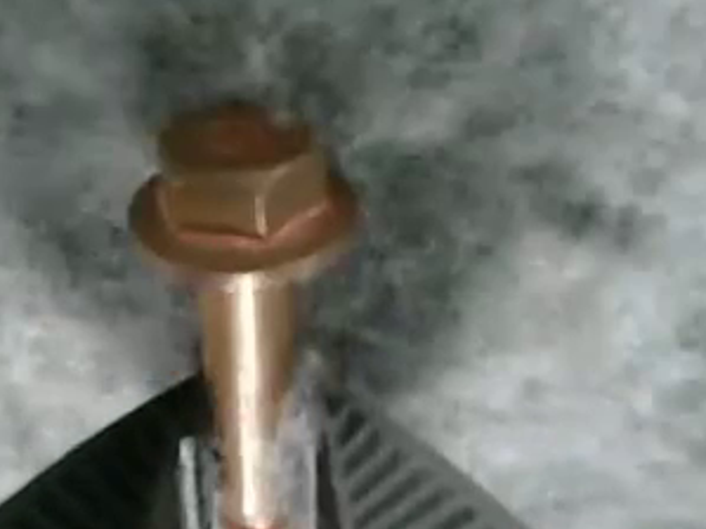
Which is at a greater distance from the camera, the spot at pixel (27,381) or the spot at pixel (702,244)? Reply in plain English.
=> Probably the spot at pixel (27,381).
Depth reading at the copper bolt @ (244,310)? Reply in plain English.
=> Roughly 0.095 m.
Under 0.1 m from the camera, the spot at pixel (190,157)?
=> yes
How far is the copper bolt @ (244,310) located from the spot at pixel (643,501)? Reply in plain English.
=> I get 0.042 m.
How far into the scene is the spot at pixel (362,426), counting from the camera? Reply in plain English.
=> Depth: 0.106 m.
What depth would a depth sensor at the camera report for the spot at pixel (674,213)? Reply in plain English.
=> About 0.086 m from the camera.
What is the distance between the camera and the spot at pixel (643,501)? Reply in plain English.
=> Maybe 0.104 m.
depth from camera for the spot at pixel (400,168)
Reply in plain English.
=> It's roughly 0.089 m from the lens.
